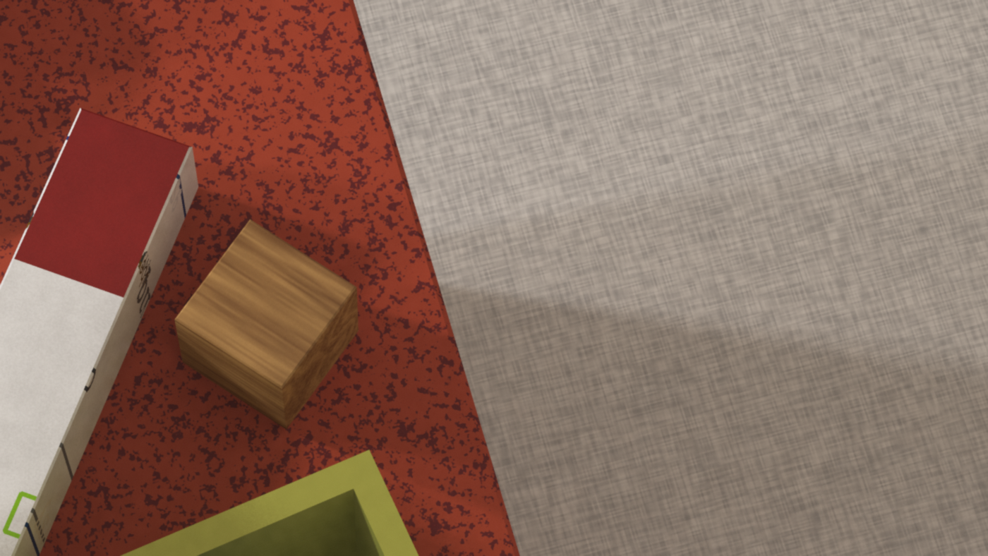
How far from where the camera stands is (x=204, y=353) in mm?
1131

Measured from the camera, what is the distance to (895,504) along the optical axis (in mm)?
2084

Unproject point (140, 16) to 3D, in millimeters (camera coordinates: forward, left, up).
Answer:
(1207, 130, 96)

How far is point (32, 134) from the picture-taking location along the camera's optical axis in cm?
118.9

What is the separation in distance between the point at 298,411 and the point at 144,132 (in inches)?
4.38

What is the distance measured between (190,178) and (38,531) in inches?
5.45

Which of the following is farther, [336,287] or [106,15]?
[106,15]

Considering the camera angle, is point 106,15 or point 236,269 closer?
point 236,269

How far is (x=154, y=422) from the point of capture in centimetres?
115.1

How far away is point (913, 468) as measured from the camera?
2.093 m

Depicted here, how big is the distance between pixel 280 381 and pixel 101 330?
6.5 centimetres

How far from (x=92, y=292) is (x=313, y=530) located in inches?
4.62

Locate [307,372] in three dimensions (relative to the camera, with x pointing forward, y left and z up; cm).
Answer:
(113.0, 6.4, -3.3)

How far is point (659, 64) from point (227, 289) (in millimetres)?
1097

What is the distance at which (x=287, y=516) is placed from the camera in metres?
1.061

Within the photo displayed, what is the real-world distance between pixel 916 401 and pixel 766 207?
0.163m

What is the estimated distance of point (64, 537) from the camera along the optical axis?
1.135 m

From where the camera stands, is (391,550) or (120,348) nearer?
(391,550)

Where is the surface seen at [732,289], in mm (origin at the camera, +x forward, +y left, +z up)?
(2134, -155, -8)

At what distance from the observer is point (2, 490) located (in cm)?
110.1

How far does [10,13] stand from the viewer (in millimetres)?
1206
